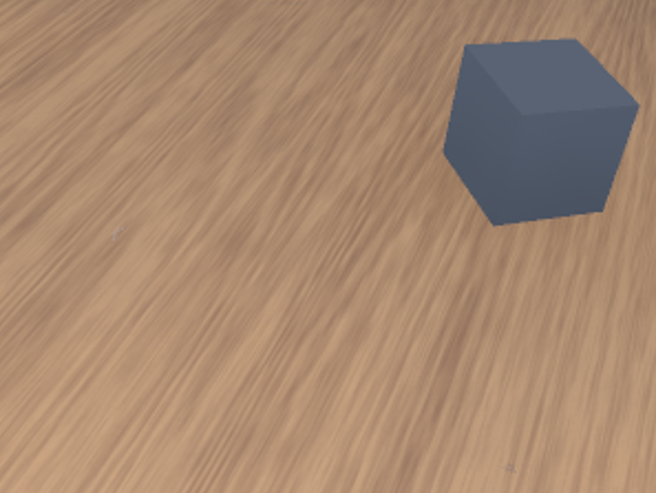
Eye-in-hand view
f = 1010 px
the cube near <537, 129> depth estimate ... 19.3 cm.
depth to pixel <610, 5> ... 29.5 cm.
farther from viewpoint pixel <332, 25> vs pixel <308, 476> ... Pixel <332, 25>.
estimated depth of pixel <29, 51> ... 23.9 cm.
foreground pick, pixel <414, 456> vs pixel <85, 78> ... Pixel <414, 456>.
